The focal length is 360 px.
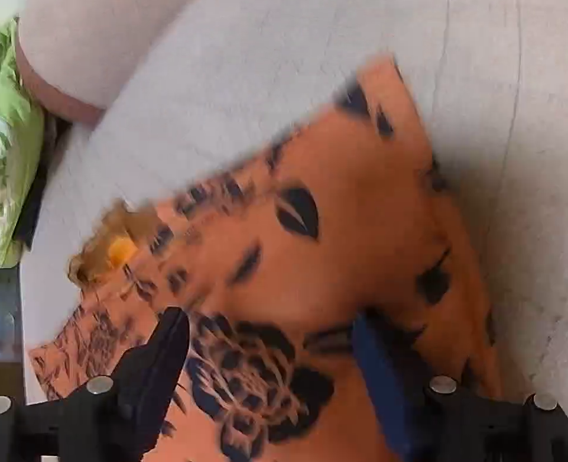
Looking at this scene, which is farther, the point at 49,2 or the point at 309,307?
the point at 49,2

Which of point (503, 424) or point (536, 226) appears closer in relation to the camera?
point (503, 424)

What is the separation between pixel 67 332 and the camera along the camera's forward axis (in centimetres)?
29.7

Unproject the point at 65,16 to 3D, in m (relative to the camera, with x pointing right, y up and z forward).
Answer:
(-0.282, 0.276, 0.352)

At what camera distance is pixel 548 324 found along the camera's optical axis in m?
0.091

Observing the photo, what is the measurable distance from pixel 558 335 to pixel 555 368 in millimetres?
11

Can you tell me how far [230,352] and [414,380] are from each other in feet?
0.295

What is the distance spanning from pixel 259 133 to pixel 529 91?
0.138 metres

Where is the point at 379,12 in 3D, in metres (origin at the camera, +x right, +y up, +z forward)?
(0.050, 0.109, 0.157)

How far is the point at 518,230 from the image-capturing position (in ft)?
0.341

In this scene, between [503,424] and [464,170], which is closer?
[503,424]

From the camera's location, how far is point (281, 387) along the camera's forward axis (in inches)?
5.15

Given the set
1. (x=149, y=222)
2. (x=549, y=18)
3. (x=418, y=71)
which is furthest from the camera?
(x=149, y=222)

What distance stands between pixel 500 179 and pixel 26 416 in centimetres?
15.6

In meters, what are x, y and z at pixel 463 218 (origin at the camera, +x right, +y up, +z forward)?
(0.063, 0.004, 0.118)

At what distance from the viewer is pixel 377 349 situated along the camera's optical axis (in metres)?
0.094

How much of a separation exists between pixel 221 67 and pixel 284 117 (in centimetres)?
9.8

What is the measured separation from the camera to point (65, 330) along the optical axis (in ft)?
0.985

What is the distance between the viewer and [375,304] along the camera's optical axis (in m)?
0.118

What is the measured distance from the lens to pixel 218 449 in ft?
0.473

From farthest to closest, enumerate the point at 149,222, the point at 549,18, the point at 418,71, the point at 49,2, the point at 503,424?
1. the point at 49,2
2. the point at 149,222
3. the point at 418,71
4. the point at 549,18
5. the point at 503,424

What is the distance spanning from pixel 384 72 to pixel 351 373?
0.397 feet

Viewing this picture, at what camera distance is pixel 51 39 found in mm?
375
